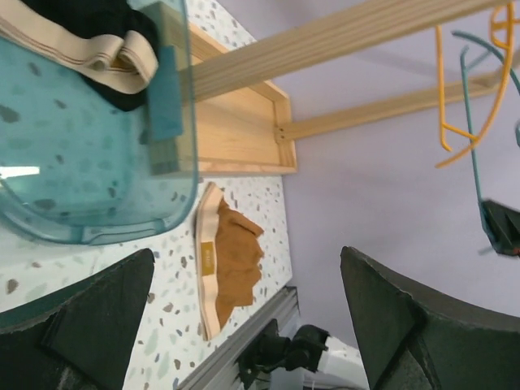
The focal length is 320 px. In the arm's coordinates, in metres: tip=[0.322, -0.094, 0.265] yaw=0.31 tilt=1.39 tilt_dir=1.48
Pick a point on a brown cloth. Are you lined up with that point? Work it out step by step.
Brown cloth: pixel (239, 251)
Spot straight below the gripper: left of the image
Gap right in the image ≈ 0.377 m
Gap up in the image ≈ 0.055 m
Image right, in the arm's axes = (cos(yaw), sin(yaw)) = (cos(0.31), sin(0.31)) = (0.952, 0.305)
Image up, in the arm's axes = (-sin(yaw), cos(yaw)) = (-0.305, 0.952)
Move = gap right * image right + gap up * image up = 0.377 * (0.952, 0.305) + 0.055 * (-0.305, 0.952) = (0.342, 0.167) m
New position = tip + move = (0.322, -0.094) + (0.342, 0.167) = (0.664, 0.073) m
Length of the move = sqrt(0.342^2 + 0.167^2) = 0.381 m
Lined up (within 0.02 m)? 0.381 >= 0.02, so no
